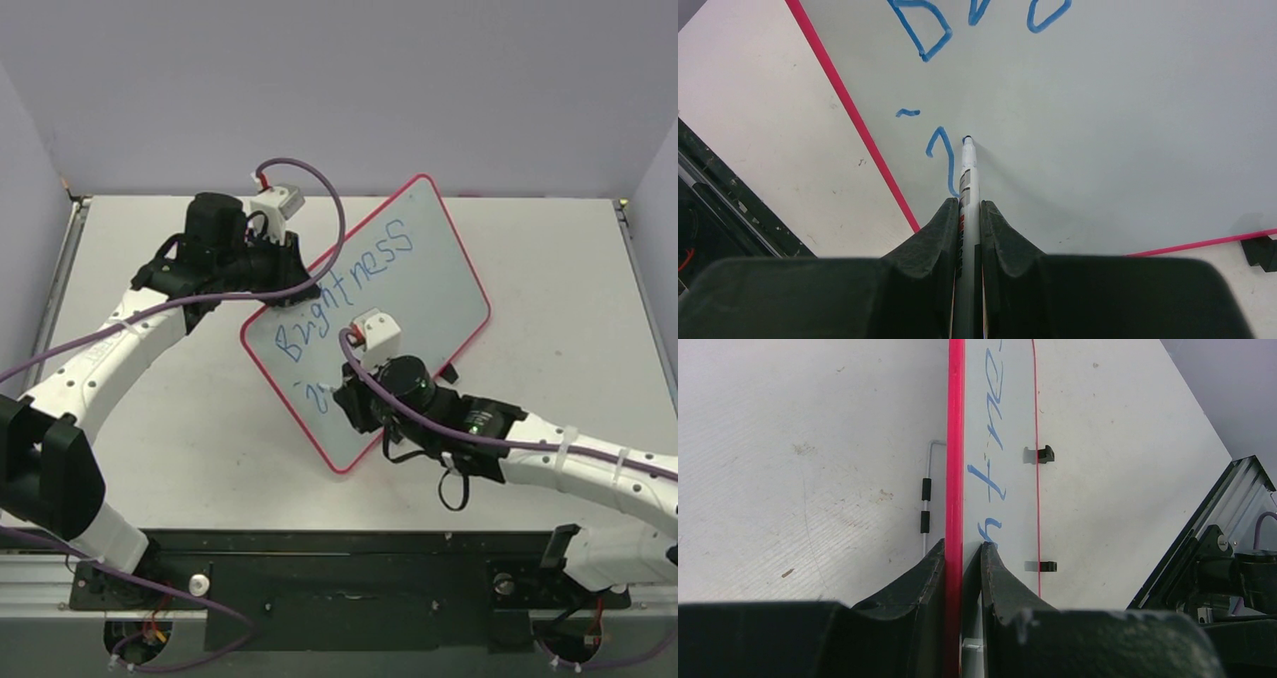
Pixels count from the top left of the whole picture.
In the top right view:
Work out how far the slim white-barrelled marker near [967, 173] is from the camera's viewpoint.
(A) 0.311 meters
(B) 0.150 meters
(B)
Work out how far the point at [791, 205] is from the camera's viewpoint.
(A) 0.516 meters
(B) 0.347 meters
(B)
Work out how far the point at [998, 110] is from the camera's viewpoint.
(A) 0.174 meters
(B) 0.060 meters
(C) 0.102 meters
(A)
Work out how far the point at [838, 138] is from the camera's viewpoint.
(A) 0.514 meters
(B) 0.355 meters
(B)
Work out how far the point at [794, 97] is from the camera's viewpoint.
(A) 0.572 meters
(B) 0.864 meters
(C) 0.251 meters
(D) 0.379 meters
(D)
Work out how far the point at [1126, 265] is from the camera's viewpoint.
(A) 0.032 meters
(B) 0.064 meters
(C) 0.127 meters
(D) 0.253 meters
(A)
